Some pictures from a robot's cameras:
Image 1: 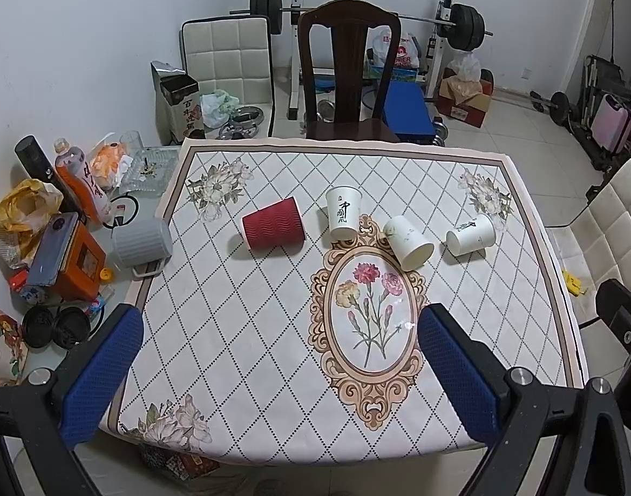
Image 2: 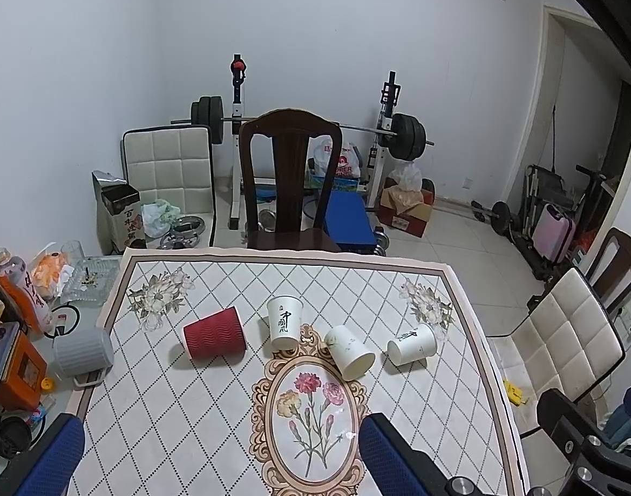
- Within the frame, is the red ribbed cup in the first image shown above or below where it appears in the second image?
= above
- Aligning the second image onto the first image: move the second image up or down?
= up
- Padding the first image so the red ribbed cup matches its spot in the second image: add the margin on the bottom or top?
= top
